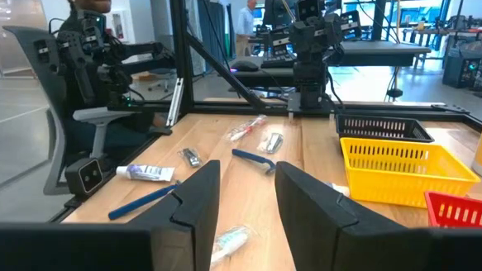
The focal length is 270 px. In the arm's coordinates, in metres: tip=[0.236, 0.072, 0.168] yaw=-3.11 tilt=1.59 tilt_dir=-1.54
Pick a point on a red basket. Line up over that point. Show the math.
Red basket: at (455, 211)
Spot straight below the gripper: below the picture
Gap right in the picture ≈ 0.242 m
Gap up in the picture ≈ 0.159 m
Picture right, in the arm's axes = (cos(yaw), sin(yaw)) = (cos(-3.11), sin(-3.11)) = (-1.000, -0.032)
Picture up, in the arm's axes = (-sin(yaw), cos(yaw)) = (0.032, -1.000)
Move = gap right * picture right + gap up * picture up = 0.242 * (-1.000, -0.032) + 0.159 * (0.032, -1.000) = (-0.237, -0.167) m
Goal = tip + move = (0.236, 0.072) + (-0.237, -0.167) = (-0.001, -0.095) m
Length of the move = sqrt((-0.237)^2 + (-0.167)^2) = 0.290 m
Lined up before moving (within 0.02 m)? 0.290 >= 0.02, so no
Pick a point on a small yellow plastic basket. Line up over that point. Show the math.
Small yellow plastic basket: at (401, 160)
Spot straight below the gripper: below the picture
Gap right in the picture ≈ 0.267 m
Gap up in the picture ≈ 0.299 m
Picture right, in the arm's axes = (cos(yaw), sin(yaw)) = (cos(-3.11), sin(-3.11)) = (-1.000, -0.032)
Picture up, in the arm's axes = (-sin(yaw), cos(yaw)) = (0.032, -1.000)
Move = gap right * picture right + gap up * picture up = 0.267 * (-1.000, -0.032) + 0.299 * (0.032, -1.000) = (-0.257, -0.308) m
Goal = tip + move = (0.236, 0.072) + (-0.257, -0.308) = (-0.021, -0.236) m
Length of the move = sqrt((-0.257)^2 + (-0.308)^2) = 0.401 m
Lined up before moving (within 0.02 m)? 0.401 >= 0.02, so no
